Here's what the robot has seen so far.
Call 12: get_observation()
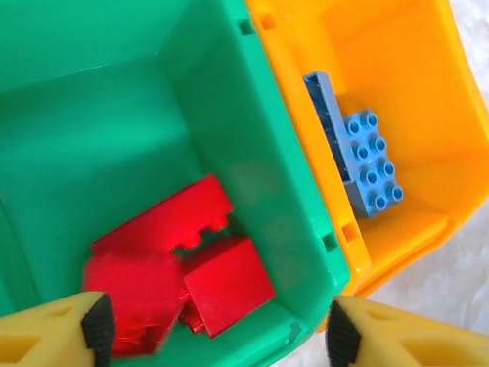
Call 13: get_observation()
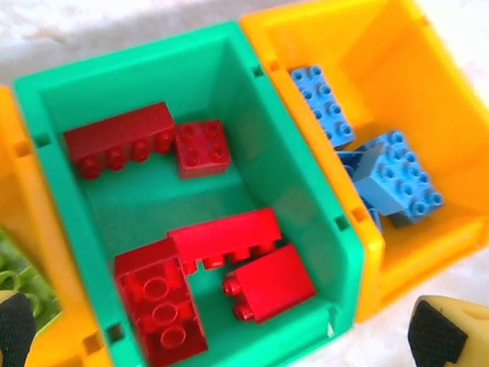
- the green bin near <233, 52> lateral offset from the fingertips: 0.7 cm to the right.
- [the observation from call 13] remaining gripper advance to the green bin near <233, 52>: 14.8 cm.
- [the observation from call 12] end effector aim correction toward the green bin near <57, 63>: 7.4 cm to the left; 4.0 cm up.
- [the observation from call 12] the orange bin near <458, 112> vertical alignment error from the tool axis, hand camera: 1.1 cm up.
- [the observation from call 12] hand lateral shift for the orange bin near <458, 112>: 12.9 cm to the right.
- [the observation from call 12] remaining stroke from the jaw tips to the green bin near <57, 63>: 10.9 cm.
